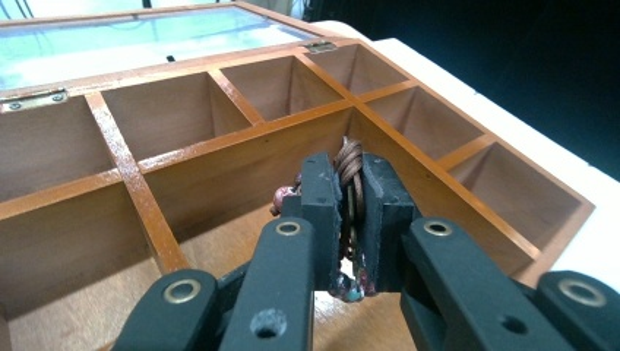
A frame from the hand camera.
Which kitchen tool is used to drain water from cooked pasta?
A colander
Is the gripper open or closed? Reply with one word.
Closed
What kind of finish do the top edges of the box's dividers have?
Shiny, varnished wood
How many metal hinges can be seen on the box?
Two
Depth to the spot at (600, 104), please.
roughly 0.709 metres
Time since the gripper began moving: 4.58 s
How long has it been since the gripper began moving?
4.58 s
